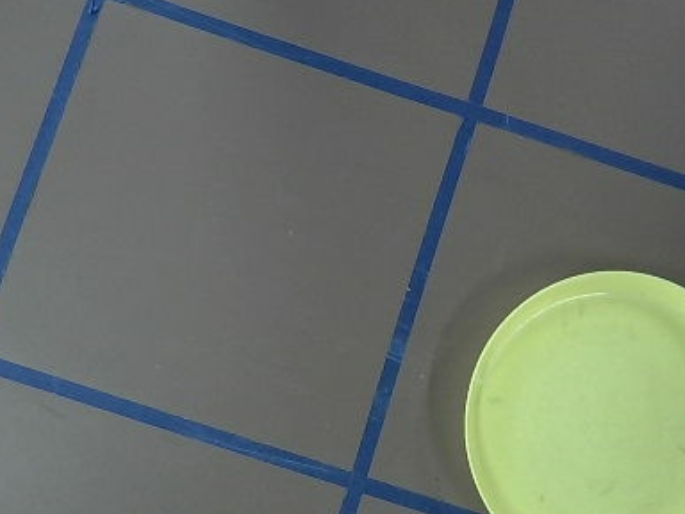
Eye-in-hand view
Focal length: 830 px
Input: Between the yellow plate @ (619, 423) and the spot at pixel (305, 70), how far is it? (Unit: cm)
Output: 28.7 cm.
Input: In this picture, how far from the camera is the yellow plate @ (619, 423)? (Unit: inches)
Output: 20.1 in.
